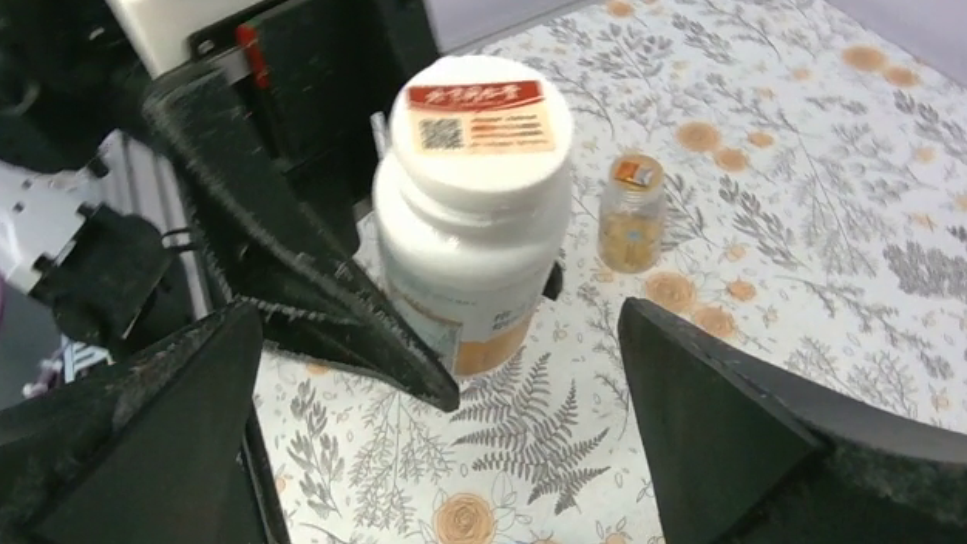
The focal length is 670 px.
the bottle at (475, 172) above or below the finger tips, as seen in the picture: Above.
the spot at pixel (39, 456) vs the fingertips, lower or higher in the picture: Lower.
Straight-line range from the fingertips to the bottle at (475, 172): 0.034 m.
